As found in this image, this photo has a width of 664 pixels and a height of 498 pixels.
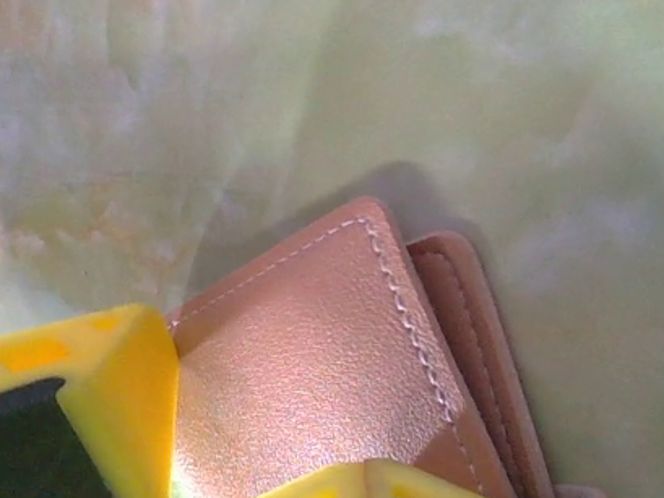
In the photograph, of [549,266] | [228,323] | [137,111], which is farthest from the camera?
[137,111]

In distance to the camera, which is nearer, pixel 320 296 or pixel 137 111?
pixel 320 296

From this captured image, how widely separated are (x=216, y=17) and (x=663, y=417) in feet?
0.328

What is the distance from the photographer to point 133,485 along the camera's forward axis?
0.097 metres

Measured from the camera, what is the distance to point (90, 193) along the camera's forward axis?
0.516 feet

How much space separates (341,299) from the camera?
0.329ft

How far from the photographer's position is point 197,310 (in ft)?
0.401

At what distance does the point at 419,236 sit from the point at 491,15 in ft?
0.112

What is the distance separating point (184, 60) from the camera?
12.7 centimetres

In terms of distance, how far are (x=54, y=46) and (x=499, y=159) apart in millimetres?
119

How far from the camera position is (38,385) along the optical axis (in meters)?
0.087

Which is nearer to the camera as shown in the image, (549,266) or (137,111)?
(549,266)

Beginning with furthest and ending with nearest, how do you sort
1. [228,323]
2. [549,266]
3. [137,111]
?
[137,111] > [228,323] > [549,266]

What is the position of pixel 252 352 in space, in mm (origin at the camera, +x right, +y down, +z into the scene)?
(-14, 18, 113)

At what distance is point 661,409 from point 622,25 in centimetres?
5.0

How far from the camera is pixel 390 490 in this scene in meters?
0.080

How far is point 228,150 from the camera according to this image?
0.406 feet

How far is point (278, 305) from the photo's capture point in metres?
0.109

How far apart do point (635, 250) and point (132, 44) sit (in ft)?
0.357

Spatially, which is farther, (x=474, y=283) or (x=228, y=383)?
(x=228, y=383)

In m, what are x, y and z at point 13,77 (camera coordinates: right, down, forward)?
(-0.085, -0.046, 0.171)

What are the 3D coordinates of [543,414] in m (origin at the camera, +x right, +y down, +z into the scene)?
(0.031, 0.024, 0.092)

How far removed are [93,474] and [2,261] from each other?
0.419 feet
